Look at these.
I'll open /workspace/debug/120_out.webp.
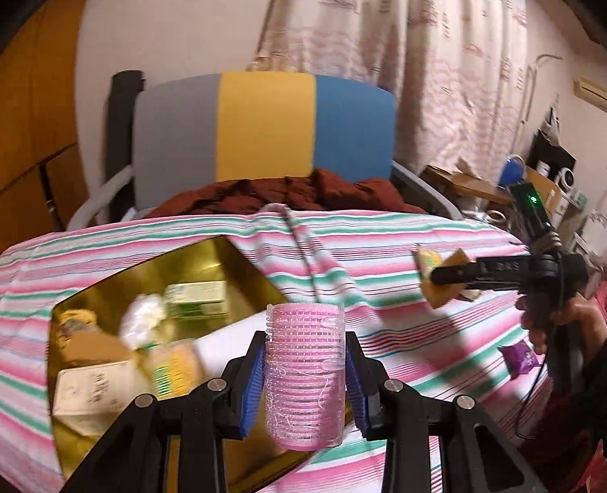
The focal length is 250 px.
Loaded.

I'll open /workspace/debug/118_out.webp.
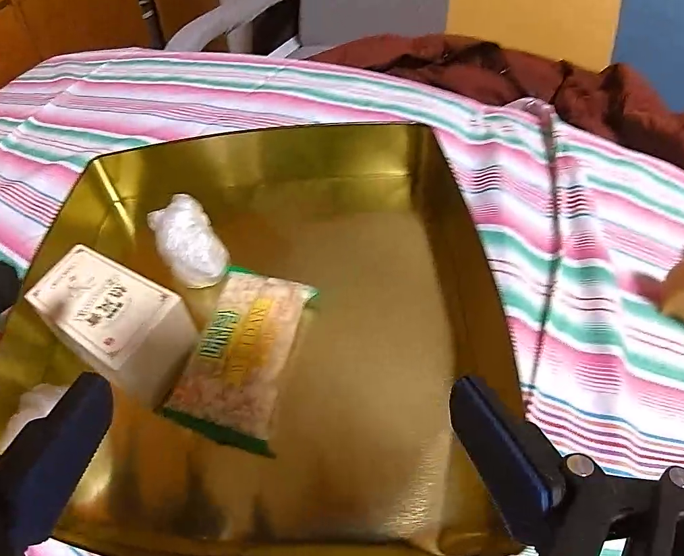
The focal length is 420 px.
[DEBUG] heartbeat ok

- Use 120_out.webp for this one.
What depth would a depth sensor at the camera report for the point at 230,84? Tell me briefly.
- It's roughly 79.5 centimetres from the lens.
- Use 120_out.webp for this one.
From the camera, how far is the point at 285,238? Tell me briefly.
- That's 42.1 centimetres.
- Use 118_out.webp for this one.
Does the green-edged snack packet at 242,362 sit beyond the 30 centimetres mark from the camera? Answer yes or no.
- No
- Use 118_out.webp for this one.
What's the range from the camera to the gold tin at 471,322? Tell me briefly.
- I'd estimate 23.3 centimetres.
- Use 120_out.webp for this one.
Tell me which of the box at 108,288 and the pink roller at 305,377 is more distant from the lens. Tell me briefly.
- The box.
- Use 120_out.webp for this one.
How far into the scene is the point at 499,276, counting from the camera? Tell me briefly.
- 16.0 centimetres.
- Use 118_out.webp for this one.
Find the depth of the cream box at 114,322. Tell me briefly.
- The depth is 18.5 centimetres.
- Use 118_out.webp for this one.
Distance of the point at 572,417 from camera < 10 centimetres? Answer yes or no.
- No
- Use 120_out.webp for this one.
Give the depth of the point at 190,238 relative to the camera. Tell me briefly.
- The point at 190,238 sits about 40.3 centimetres away.
